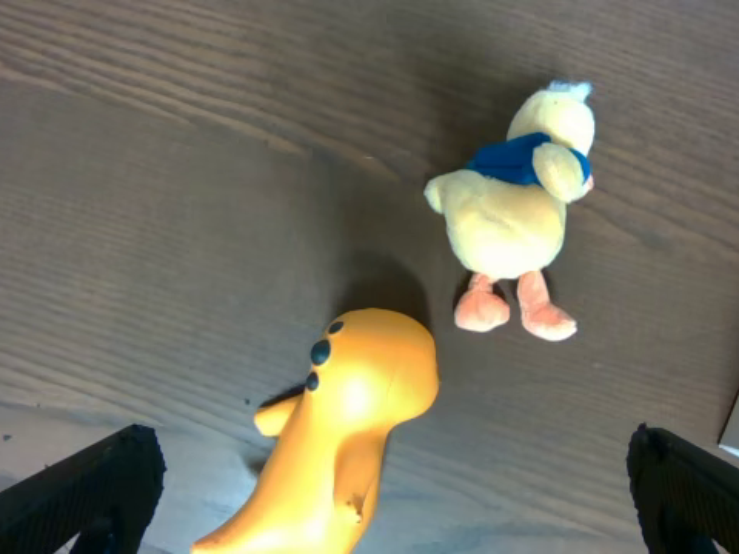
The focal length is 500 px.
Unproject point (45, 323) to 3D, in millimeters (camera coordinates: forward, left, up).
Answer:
(303, 192, -28)

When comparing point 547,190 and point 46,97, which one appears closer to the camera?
point 547,190

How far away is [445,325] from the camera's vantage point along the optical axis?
307 millimetres

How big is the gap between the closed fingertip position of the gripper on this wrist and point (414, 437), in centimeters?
21.4

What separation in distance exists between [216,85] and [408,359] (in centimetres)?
21.6

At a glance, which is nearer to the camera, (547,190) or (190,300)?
(547,190)

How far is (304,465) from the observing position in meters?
0.233

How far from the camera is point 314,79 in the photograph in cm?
32.7

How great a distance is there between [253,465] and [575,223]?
0.249 metres

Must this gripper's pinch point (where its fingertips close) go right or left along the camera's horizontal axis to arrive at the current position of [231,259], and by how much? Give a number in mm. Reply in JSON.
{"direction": "left", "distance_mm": 87}

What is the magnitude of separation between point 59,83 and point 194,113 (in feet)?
0.286

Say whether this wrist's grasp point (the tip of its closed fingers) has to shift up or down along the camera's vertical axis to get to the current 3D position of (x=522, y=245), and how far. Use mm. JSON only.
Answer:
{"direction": "up", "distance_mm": 50}

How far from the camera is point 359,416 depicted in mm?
239

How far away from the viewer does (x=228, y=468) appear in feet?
0.964

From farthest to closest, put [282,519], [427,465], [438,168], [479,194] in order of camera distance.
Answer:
[438,168] → [427,465] → [479,194] → [282,519]

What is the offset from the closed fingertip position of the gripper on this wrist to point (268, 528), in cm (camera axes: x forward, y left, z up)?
(13.0, 4.8, -7.9)

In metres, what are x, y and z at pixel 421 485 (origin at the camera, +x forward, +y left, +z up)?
(0.295, -0.031, -0.124)

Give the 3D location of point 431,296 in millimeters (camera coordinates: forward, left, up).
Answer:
(309, -39, -12)

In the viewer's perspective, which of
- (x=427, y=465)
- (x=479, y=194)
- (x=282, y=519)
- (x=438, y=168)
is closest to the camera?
(x=282, y=519)

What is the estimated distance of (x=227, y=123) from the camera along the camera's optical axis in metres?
0.321

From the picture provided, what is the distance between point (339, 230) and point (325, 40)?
12.8cm

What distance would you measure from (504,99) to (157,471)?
30.7 cm

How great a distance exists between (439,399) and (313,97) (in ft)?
0.679

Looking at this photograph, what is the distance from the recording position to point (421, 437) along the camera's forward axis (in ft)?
0.979

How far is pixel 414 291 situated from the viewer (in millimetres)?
310

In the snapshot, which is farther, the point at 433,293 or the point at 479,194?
the point at 433,293

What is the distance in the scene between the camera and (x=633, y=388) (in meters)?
0.305
